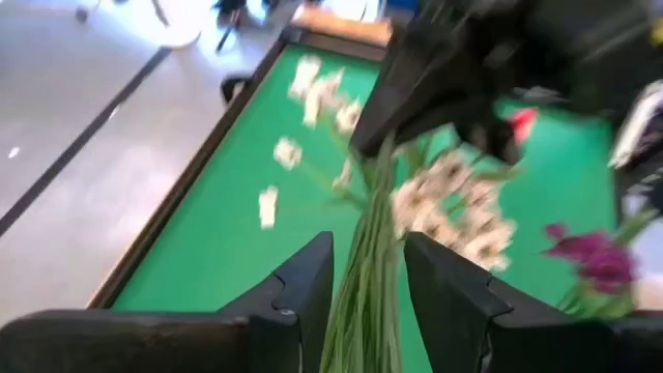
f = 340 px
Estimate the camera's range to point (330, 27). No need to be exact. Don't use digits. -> thirty-four inches
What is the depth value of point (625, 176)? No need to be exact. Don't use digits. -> twenty-five inches
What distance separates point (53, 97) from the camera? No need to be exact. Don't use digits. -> seventy-eight inches
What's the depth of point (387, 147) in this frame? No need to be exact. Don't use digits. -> eight inches
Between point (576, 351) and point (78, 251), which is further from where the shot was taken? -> point (78, 251)
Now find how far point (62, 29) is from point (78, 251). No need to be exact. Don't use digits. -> seventy-two inches
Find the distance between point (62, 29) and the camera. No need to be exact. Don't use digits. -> ninety-two inches
